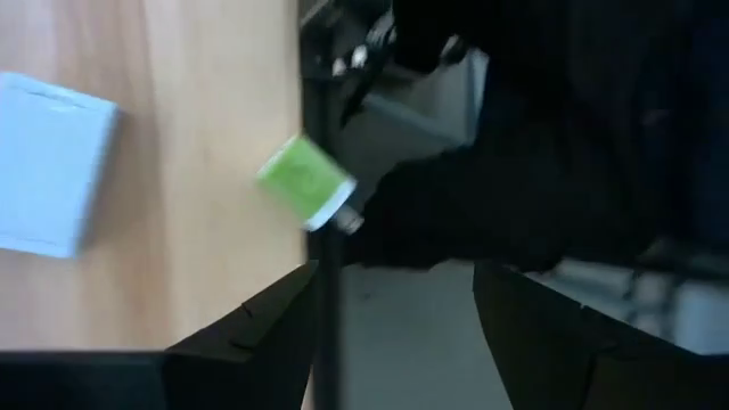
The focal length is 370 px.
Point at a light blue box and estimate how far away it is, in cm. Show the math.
Position in the image: (46, 162)
Edge pixels: (32, 252), (61, 87)
Size in the image = √((61 − 32)² + (252 − 87)²) = 168 px
Real size ≈ 6.0 cm
Depth = focal length × real size / size in the image = 370 × 6.0 / 168 = 13.2 cm
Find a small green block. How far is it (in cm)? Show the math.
Position in the image: (302, 180)
Edge pixels: (277, 152), (336, 211)
Size in the image = √((336 − 277)² + (211 − 152)²) = 83 px
Real size ≈ 3.6 cm
Depth = focal length × real size / size in the image = 370 × 3.6 / 83 = 16.0 cm
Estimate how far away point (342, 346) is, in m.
0.201
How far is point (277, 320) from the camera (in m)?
0.068
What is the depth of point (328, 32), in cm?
16.2
